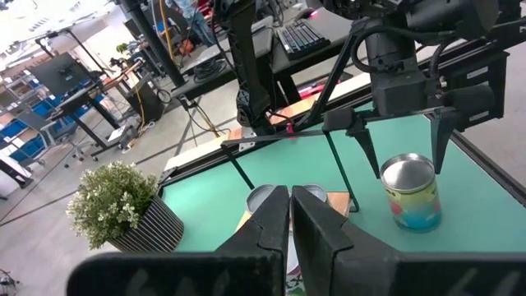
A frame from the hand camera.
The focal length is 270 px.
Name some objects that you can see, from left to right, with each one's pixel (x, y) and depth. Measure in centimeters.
blue storage bin: [15, 127], 457.0 cm
blue storage bin: [17, 155], 472.5 cm
blue storage bin: [43, 108], 455.5 cm
office chair: [57, 132], 470.5 cm
black monitor: [61, 74], 358.7 cm
potted plant: [114, 203], 49.8 cm
black keyboard: [299, 39], 104.5 cm
tin can: [408, 180], 34.6 cm

